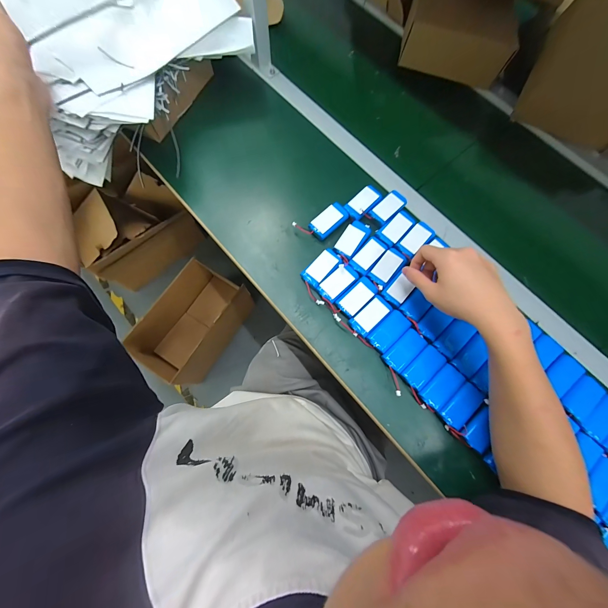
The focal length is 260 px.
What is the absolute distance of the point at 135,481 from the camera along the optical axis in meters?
0.188

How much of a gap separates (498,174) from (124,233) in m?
1.165

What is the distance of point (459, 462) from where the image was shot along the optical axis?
0.374 m

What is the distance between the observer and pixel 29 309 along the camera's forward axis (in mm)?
227

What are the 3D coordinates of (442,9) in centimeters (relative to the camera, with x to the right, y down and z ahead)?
(25.3, -53.8, 47.5)

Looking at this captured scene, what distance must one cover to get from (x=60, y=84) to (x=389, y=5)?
69.3cm

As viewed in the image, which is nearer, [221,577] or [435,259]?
[221,577]

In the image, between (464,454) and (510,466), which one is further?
(464,454)

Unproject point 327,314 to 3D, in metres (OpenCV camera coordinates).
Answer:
(0.039, 0.018, 0.428)

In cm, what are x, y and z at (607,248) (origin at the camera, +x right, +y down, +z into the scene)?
(67.4, -12.4, 57.7)

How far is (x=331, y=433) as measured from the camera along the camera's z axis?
0.474 m

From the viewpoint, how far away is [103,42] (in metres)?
0.405

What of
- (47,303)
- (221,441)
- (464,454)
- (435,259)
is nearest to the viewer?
(47,303)

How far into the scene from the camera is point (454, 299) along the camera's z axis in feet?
1.039

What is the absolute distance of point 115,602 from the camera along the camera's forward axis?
137mm

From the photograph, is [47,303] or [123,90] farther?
[123,90]

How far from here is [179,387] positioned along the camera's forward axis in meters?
1.094

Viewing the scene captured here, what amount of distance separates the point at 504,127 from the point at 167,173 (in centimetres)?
75.8

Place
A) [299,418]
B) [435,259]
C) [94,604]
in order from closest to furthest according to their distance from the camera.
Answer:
[94,604] → [435,259] → [299,418]

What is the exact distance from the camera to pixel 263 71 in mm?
548

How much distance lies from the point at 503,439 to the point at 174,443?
37.0 centimetres

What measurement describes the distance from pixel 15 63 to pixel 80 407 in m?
0.402

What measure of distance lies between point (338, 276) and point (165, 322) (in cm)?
78.3
